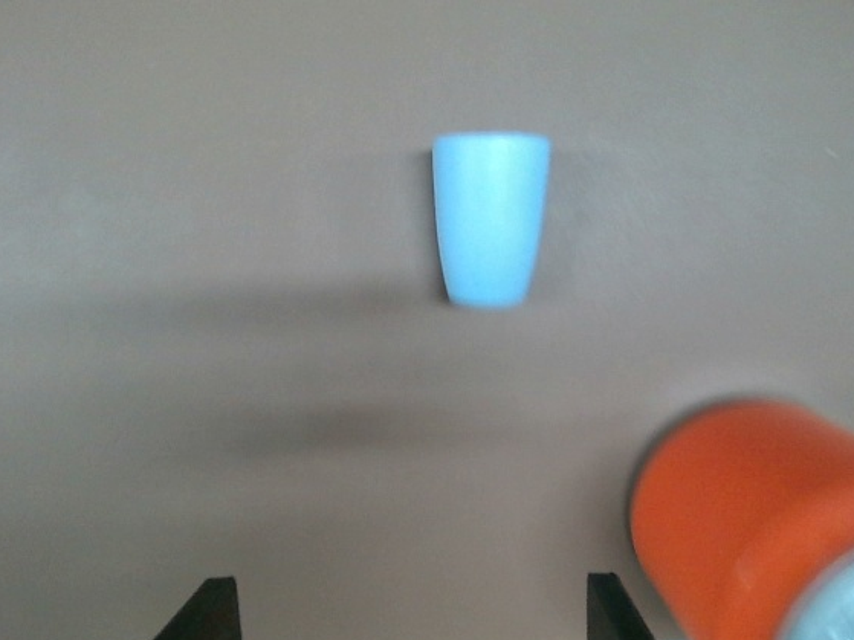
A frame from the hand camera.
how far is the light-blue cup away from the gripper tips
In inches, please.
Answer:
10.3
